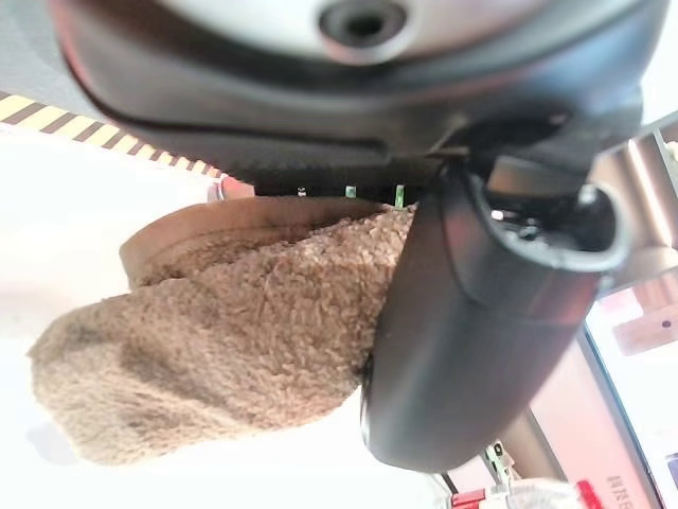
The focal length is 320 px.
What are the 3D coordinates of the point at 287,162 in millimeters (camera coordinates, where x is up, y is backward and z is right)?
(24, -69, -15)

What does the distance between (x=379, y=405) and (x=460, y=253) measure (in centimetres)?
5.2

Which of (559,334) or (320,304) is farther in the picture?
(320,304)

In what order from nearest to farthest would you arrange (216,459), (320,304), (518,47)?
(518,47)
(320,304)
(216,459)

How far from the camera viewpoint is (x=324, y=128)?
0.057 meters

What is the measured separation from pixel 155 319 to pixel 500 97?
0.316 ft

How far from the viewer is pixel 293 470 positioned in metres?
0.318

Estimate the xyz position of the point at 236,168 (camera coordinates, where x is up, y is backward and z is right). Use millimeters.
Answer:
(24, -73, -27)

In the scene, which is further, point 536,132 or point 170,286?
point 170,286

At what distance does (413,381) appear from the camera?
0.260 ft

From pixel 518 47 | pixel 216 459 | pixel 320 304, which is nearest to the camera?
pixel 518 47

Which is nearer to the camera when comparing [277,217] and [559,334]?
[559,334]

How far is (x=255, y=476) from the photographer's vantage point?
0.284 meters

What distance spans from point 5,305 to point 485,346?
262mm

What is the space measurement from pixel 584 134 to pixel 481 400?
5.8 cm

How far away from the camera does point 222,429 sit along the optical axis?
0.361 feet

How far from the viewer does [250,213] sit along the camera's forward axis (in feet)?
0.318

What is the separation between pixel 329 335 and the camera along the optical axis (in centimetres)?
9.1

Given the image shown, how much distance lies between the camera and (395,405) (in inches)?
3.38

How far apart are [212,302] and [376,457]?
67 millimetres

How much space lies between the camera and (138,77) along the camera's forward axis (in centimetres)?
4.9

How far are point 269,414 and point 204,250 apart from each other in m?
0.055

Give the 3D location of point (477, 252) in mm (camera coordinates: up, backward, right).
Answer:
(4, -60, 23)
